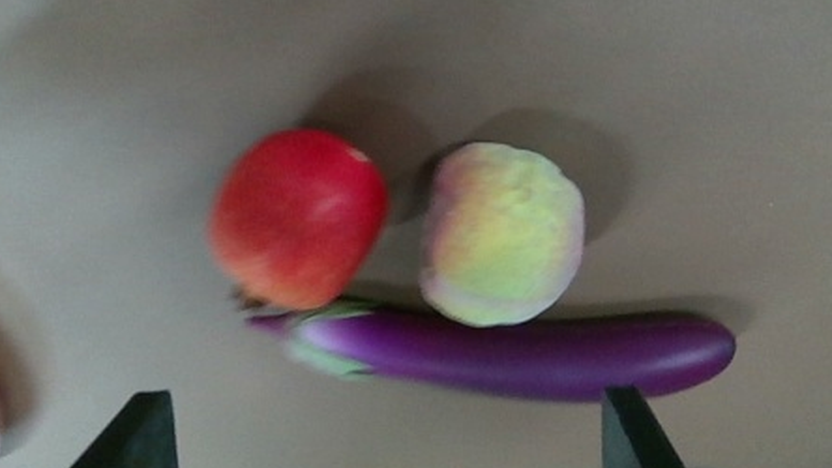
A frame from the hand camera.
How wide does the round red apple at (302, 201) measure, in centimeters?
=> 6.6
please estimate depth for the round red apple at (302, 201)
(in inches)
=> 11.5
